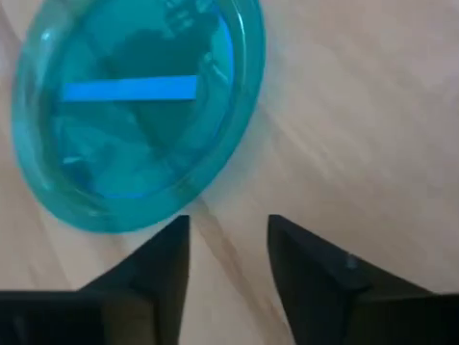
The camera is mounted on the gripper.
**How far must the end effector travel sideways and vertically to aim directly at the translucent cyan plate at [140, 76], in inches?**
left by 1.7 inches / up by 1.8 inches

**Find the depth of the translucent cyan plate at [140, 76]. (Unit: inches)**
about 6.6 inches

